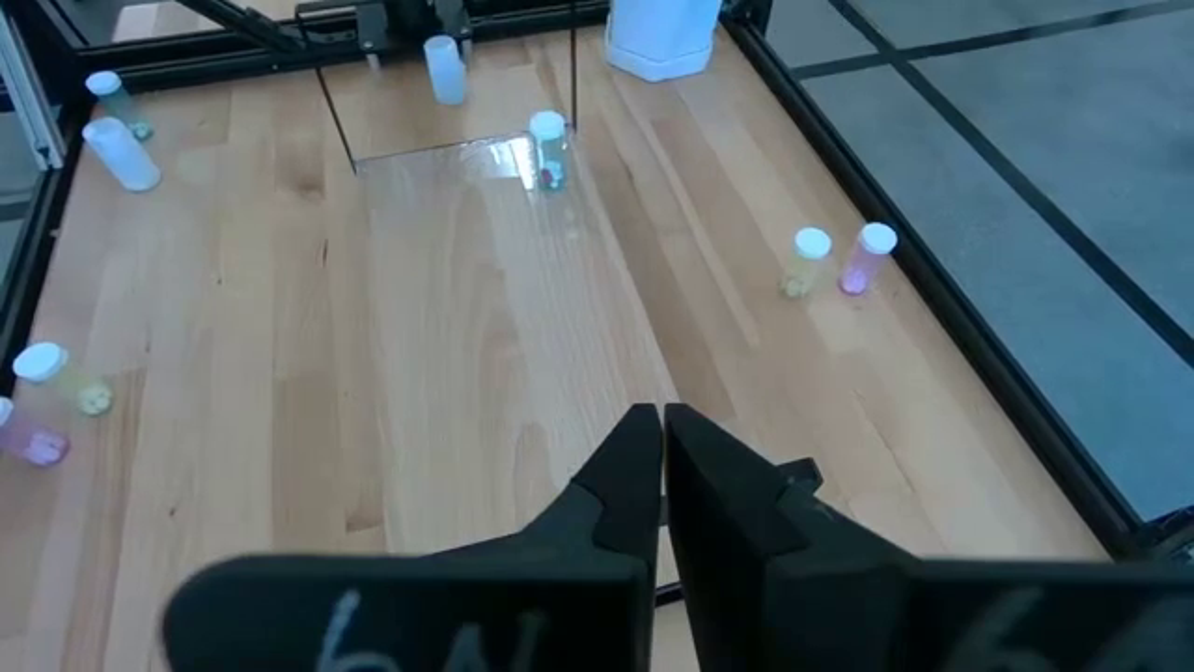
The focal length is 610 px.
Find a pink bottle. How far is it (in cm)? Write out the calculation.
Position in the image: (877, 236)
Edges: (850, 293), (884, 224)
Span in pixels = √((884 − 850)² + (293 − 224)²) = 77 px
Real span ≈ 6.2 cm
Distance = focal length × real span / span in pixels = 610 × 6.2 / 77 = 49.1 cm
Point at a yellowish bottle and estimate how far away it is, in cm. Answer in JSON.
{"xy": [810, 241], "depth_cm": 46.4}
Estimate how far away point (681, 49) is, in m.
0.649
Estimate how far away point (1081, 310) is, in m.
1.532
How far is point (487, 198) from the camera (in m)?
0.510
